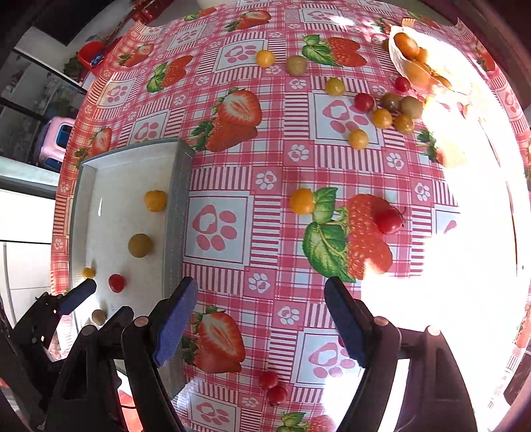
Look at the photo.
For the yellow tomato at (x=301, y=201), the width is 2.0cm.
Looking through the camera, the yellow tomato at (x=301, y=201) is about 16.0cm away.
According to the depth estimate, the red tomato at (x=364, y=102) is 15.6cm from the camera.
